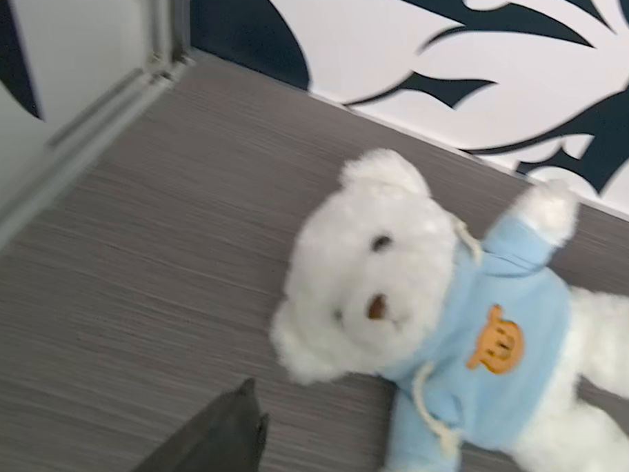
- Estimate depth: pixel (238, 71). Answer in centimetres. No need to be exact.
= 55
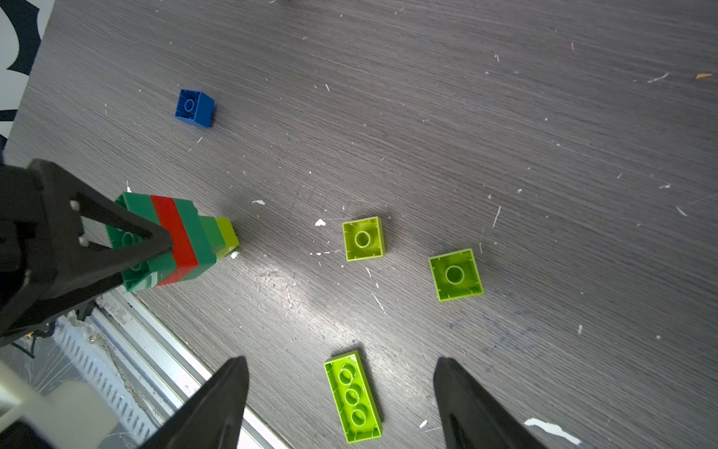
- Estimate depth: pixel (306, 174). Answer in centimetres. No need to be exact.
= 26
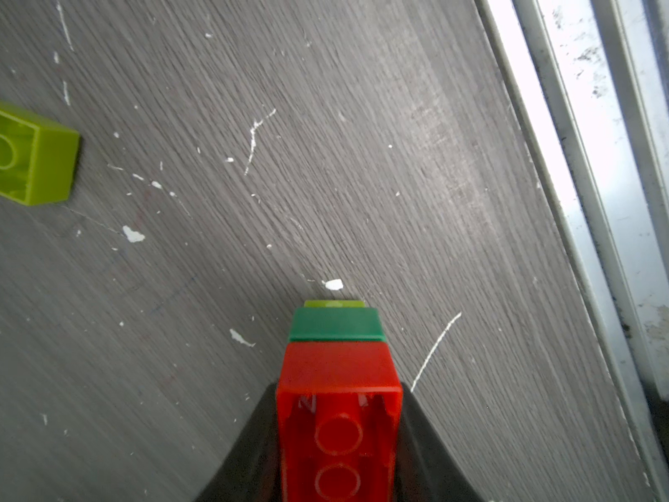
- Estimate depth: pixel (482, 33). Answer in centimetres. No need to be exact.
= 12
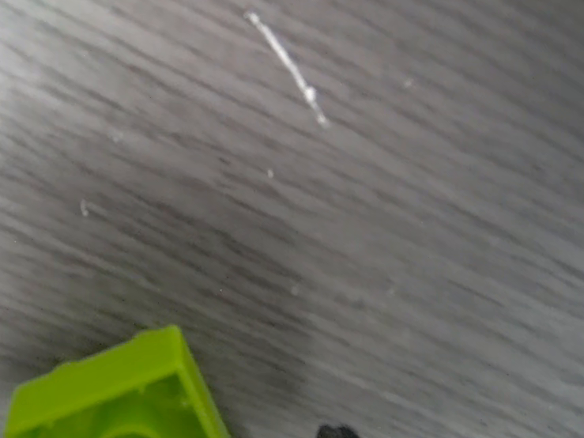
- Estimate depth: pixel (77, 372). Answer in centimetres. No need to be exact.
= 9
